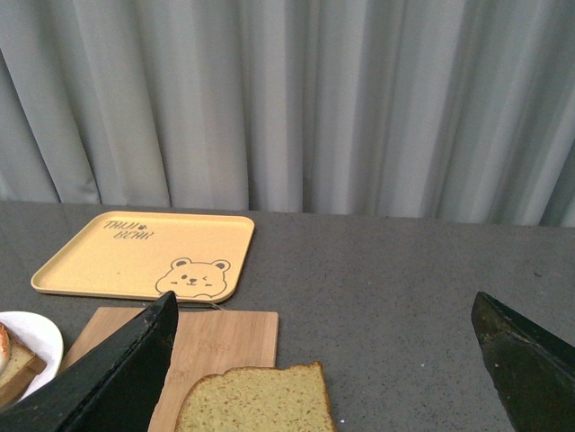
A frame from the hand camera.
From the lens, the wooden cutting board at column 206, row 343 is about 42.2 centimeters away.
